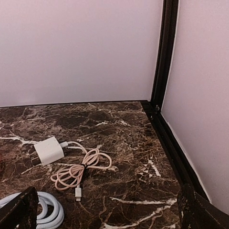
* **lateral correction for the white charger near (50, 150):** Left
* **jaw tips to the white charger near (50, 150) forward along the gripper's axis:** 14.5 centimeters
